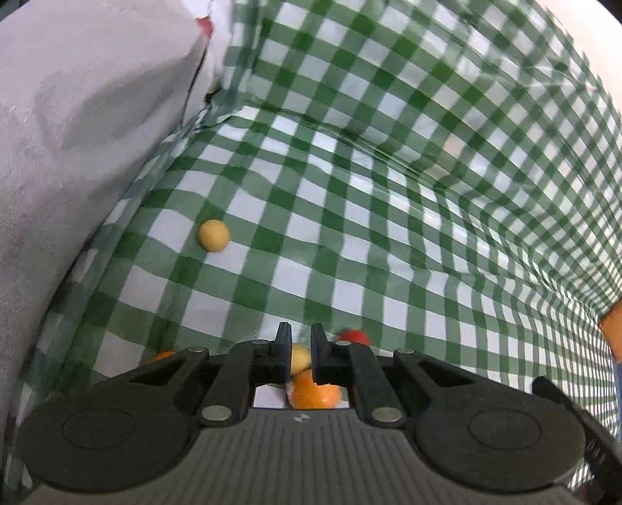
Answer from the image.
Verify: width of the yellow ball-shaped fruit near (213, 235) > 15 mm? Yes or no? yes
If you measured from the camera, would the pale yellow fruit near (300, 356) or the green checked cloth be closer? It's the pale yellow fruit.
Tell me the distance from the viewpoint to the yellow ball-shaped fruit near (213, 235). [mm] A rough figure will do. 235 mm from the camera.
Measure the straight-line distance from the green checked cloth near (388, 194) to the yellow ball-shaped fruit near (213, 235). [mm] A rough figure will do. The distance is about 260 mm.
